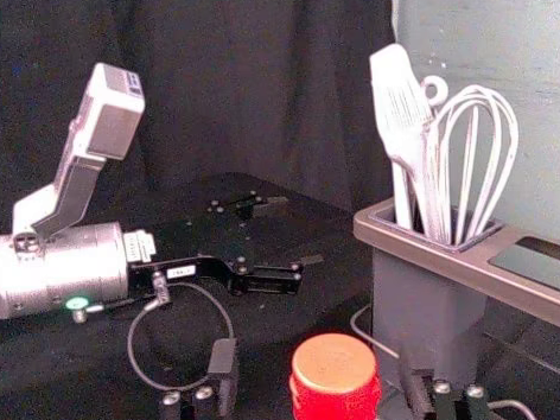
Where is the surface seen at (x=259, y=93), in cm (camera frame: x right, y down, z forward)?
(-3.7, -21.3, 84.1)

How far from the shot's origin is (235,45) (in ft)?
2.581

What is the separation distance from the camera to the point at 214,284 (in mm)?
530

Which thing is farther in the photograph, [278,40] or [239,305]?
[278,40]

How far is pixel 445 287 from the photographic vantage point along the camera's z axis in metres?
0.263

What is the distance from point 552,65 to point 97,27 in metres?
0.682

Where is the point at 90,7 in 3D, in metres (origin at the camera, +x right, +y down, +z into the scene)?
(-0.271, -0.290, 0.652)

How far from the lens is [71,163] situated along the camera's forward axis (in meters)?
0.264

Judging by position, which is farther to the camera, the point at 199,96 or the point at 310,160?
the point at 310,160

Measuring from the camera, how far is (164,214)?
2.443 ft

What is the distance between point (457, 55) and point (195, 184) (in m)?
0.515

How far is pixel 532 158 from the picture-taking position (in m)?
0.756

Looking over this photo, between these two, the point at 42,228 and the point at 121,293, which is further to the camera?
the point at 121,293

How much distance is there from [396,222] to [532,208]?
59.6cm

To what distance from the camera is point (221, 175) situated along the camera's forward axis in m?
0.873

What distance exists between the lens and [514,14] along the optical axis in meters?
0.703

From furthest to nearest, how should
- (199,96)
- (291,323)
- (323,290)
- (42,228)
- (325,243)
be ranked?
(199,96) > (325,243) > (323,290) > (291,323) > (42,228)

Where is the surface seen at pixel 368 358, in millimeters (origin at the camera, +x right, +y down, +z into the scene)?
(30, 51, 163)

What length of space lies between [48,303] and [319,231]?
1.310 ft

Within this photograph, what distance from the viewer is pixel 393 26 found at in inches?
33.30

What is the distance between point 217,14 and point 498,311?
23.73 inches

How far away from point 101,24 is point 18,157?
0.753 feet

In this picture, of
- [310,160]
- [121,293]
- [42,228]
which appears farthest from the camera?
[310,160]
